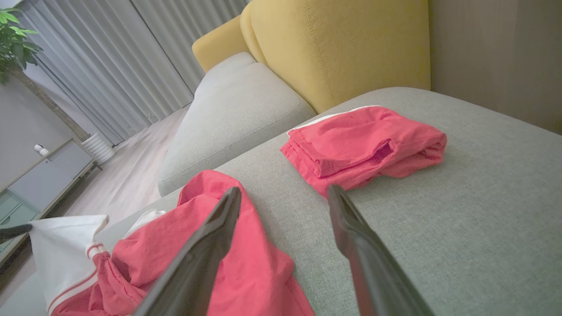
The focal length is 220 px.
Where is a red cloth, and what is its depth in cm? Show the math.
Location: (365, 144)
Edge pixels: (294, 165), (434, 128)
Apparent size = sqrt((434 - 294)**2 + (165 - 128)**2) = 145 px
Actual size ~ 16.1 cm
Distance = focal length * actual size / apparent size = 220 * 16.1 / 145 = 24.4 cm
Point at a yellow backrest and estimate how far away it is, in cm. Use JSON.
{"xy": [344, 48], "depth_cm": 48.9}
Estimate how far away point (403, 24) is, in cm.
48.0
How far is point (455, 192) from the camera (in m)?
0.207
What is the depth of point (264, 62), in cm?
150.5
